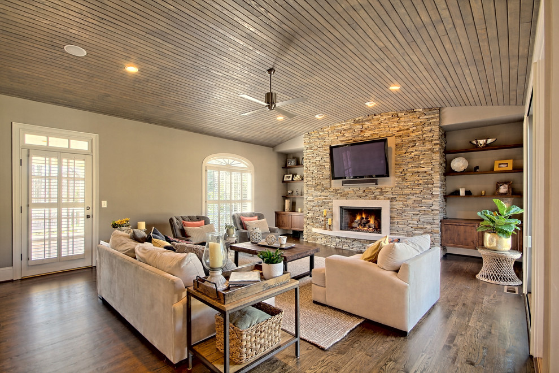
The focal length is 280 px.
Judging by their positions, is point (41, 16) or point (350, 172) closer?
point (41, 16)

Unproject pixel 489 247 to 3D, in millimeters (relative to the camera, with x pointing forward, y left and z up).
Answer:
(4105, -3030, -877)

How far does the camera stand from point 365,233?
616cm

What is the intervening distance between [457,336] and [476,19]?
9.34 ft

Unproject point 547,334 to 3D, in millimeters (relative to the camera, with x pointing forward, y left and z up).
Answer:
(1313, -1241, -682)

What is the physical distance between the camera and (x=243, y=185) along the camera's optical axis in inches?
302

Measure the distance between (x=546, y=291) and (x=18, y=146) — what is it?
595cm

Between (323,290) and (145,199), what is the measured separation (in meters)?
4.04

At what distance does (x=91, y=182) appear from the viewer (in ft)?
16.1

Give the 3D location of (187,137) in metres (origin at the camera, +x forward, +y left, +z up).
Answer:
(6.36, 2.05, 1.09)

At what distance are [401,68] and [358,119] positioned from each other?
8.85 ft

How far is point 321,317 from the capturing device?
2.88m

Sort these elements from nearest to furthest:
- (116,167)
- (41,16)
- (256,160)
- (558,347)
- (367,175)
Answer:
1. (558,347)
2. (41,16)
3. (116,167)
4. (367,175)
5. (256,160)

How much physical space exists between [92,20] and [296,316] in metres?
3.22

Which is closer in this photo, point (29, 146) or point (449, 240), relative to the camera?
point (29, 146)

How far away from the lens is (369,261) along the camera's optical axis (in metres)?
2.94

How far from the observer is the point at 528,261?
10.9 feet

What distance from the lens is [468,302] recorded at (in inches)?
130

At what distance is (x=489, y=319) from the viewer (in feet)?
9.44

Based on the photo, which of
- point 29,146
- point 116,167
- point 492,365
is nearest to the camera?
point 492,365

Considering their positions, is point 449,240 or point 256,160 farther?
point 256,160

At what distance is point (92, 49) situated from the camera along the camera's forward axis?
3164 mm

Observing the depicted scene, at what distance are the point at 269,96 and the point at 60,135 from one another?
3606 mm
